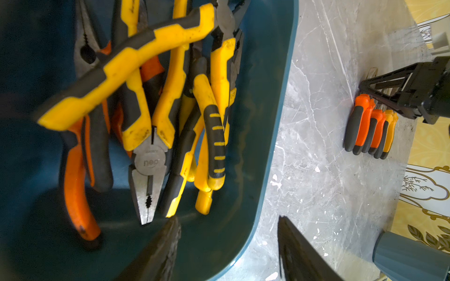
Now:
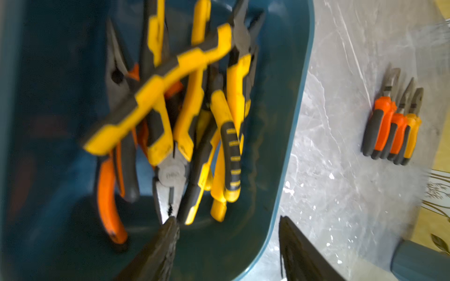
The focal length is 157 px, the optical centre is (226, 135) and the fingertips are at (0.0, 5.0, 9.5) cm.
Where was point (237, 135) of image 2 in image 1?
[221, 120]
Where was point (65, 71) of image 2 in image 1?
[23, 42]
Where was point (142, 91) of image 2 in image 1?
[112, 62]
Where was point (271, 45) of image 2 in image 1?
[256, 33]
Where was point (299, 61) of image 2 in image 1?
[284, 50]
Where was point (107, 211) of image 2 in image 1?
[75, 203]
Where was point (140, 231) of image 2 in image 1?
[115, 226]
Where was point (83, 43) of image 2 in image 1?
[47, 14]
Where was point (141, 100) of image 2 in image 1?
[111, 73]
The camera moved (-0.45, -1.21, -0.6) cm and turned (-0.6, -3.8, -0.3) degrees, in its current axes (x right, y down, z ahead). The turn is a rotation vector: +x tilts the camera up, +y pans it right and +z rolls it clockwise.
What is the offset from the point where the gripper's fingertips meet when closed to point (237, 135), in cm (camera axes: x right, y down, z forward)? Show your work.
Same point in image 1: (221, 120)
Lens distortion: small
Corrected for the turn = (221, 120) rotated by (0.6, 3.8, 0.3) degrees = (231, 118)
Shift in y = 118 - 135 = -17 px
Pixels from centre = 118 - 135 = -17 px
Depth = (focal length * move down - pixels from centre * move ahead) / shift = (157 * (-1.21) - (-17) * (-0.6)) / (-17) = (-189.97 - 10.2) / (-17) = -200.17 / (-17) = 11.8 cm
Right of the camera = (x - centre x) * depth / focal length = (237 - 226) * 11.8 / 157 = 0.8 cm
Down from the camera = (y - centre y) * depth / focal length = (135 - 135) * 11.8 / 157 = 0.0 cm
From the fingertips = (right, down, depth) - fingertips = (0.8, 0.0, 11.8) - (0.0, 5.0, 9.5) = (0.8, -5.0, 2.3) cm
Between the fingers? no
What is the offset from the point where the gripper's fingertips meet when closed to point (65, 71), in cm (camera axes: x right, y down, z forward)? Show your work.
Same point in image 1: (23, 42)
Lens distortion: small
Corrected for the turn = (23, 42) rotated by (0.6, 3.8, 0.3) degrees = (48, 46)
Shift in y = 46 - 71 = -25 px
Pixels from centre = 46 - 135 = -89 px
Depth = (focal length * move down - pixels from centre * move ahead) / shift = (157 * (-1.21) - (-89) * (-0.6)) / (-25) = (-189.97 - 53.4) / (-25) = -243.37 / (-25) = 9.7 cm
Right of the camera ~ -10.0 cm
Down from the camera ~ -3.7 cm
From the fingertips = (right, down, depth) - fingertips = (-10.0, -3.7, 9.7) - (0.0, 5.0, 9.5) = (-10.0, -8.7, 0.2) cm
Between the fingers? no
